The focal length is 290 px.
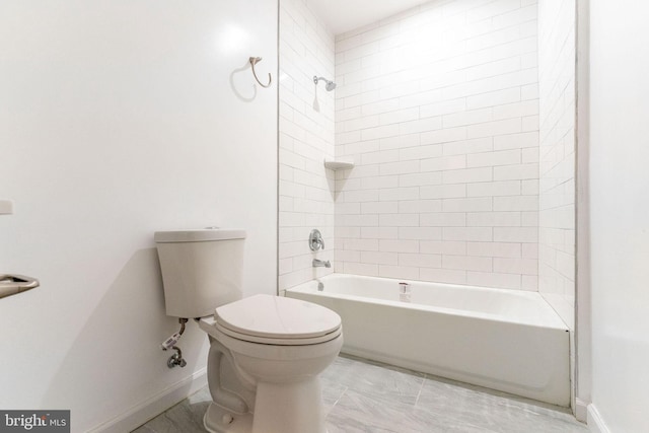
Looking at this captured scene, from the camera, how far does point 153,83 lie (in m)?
1.21

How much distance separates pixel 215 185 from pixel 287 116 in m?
0.83

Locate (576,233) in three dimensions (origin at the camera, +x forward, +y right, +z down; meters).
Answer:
(1.22, 1.07, 0.07)

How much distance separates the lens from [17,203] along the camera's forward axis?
0.85 meters

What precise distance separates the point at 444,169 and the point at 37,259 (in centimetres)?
225

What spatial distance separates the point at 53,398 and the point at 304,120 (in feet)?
6.53

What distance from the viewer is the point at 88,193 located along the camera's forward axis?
3.30ft

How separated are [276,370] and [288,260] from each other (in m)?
1.12

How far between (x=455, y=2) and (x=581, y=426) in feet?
8.62

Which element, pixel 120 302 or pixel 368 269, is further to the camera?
pixel 368 269

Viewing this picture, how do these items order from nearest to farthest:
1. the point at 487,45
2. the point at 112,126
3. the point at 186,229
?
the point at 112,126
the point at 186,229
the point at 487,45

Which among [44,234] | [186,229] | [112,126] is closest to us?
[44,234]

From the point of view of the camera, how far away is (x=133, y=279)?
114 centimetres

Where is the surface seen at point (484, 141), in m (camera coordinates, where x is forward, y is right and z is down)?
(2.04, 1.13, -0.53)

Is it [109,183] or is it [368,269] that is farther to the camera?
[368,269]

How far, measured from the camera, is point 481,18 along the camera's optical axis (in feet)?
6.73

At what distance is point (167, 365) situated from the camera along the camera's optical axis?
4.09ft

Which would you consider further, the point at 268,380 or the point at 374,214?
the point at 374,214

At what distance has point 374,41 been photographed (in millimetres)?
2438

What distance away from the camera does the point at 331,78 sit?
258 cm

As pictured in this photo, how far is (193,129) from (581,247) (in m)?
1.80

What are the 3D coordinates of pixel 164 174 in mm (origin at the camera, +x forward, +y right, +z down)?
(1251, -695, -181)

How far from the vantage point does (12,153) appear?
0.84m
